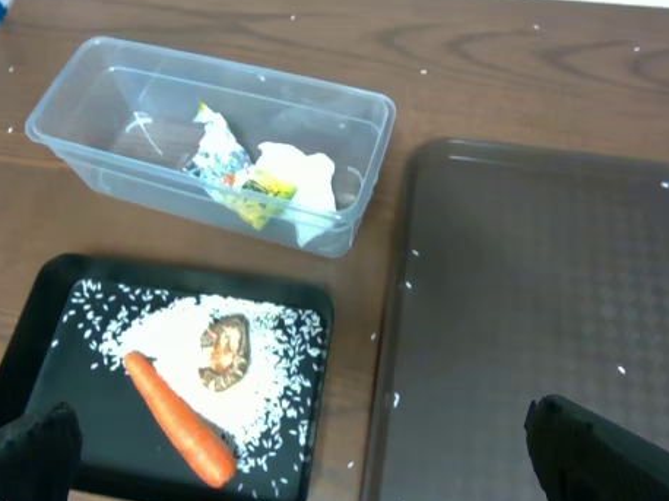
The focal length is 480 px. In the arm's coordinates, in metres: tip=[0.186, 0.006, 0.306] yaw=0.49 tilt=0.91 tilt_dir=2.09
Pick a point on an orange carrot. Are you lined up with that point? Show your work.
Orange carrot: at (202, 447)
Spot straight below the gripper: (317, 468)
Error right in the image ≈ -0.089 m
Error up in the image ≈ 0.014 m
Image right, in the arm's axes = (cos(yaw), sin(yaw)) = (cos(0.49), sin(0.49)) = (0.882, 0.471)
Image up, in the arm's axes = (-sin(yaw), cos(yaw)) = (-0.471, 0.882)
Move = error right × image right + error up × image up = -0.089 × (0.882, 0.471) + 0.014 × (-0.471, 0.882) = (-0.085, -0.030) m
Target = tip + move = (0.186, 0.006) + (-0.085, -0.030) = (0.101, -0.024) m
Length of the move = √((-0.085)² + (-0.030)²) = 0.090 m
Lined up (within 0.02 m)? 0.090 ≥ 0.02, so no
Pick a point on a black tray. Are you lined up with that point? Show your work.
Black tray: at (133, 468)
Spot straight below the gripper: (317, 468)
Error right in the image ≈ -0.149 m
Error up in the image ≈ -0.002 m
Image right, in the arm's axes = (cos(yaw), sin(yaw)) = (cos(0.49), sin(0.49)) = (0.882, 0.471)
Image up, in the arm's axes = (-sin(yaw), cos(yaw)) = (-0.471, 0.882)
Move = error right × image right + error up × image up = -0.149 × (0.882, 0.471) + (-0.002) × (-0.471, 0.882) = (-0.130, -0.072) m
Target = tip + move = (0.186, 0.006) + (-0.130, -0.072) = (0.056, -0.066) m
Length of the move = √((-0.130)² + (-0.072)²) = 0.149 m
Lined up (within 0.02 m)? 0.149 ≥ 0.02, so no
